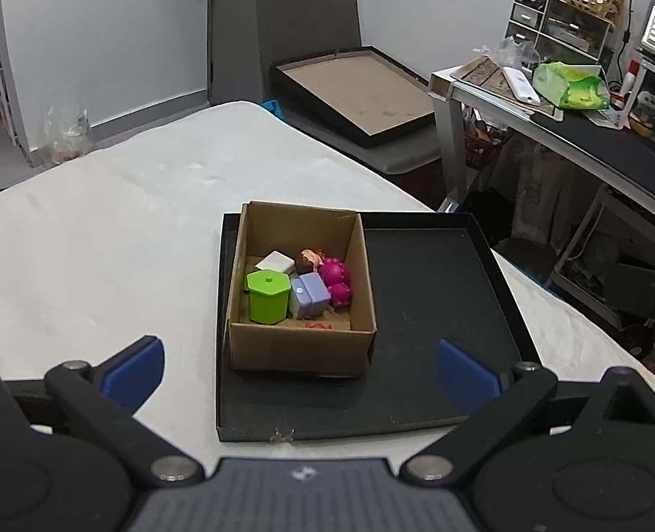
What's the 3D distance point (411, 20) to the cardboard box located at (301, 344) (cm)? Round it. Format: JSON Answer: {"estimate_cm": 104}
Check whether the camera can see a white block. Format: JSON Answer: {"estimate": true}
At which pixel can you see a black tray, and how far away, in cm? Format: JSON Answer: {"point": [430, 315], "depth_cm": 59}
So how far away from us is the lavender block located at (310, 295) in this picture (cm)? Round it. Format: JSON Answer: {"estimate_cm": 53}
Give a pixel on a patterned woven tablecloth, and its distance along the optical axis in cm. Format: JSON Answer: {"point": null, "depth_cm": null}
